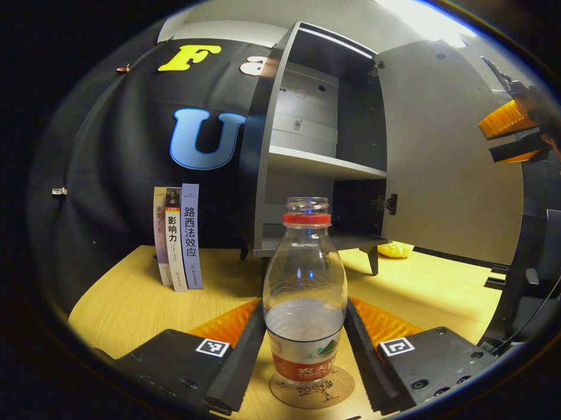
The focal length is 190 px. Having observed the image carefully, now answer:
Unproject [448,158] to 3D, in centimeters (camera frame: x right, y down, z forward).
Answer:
(36.8, -13.6, 27.5)

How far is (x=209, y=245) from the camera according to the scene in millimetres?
699

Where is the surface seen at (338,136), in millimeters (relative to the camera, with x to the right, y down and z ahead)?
(232, -353, 697)

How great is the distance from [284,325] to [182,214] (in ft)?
1.017

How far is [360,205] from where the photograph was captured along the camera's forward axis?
0.558 meters

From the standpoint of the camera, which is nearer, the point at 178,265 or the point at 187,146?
the point at 178,265

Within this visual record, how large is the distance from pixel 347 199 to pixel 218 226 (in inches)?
19.79

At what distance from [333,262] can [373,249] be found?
1.419 ft

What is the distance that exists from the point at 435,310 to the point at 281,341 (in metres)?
0.407

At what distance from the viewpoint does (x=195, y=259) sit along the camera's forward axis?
1.201 ft

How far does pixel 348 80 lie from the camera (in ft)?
2.032

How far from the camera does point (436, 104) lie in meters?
0.274

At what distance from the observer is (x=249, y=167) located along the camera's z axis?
1.287 ft

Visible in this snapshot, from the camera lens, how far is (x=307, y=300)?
0.101 meters

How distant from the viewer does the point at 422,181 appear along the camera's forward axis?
34.9 cm

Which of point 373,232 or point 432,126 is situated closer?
point 432,126

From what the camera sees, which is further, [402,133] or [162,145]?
[162,145]

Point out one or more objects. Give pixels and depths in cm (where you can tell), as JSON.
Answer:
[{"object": "water bottle", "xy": [305, 291]}, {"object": "round coaster", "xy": [314, 389]}, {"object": "wooden worktop", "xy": [135, 304]}, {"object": "cabinet", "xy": [305, 145], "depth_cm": 66.1}]
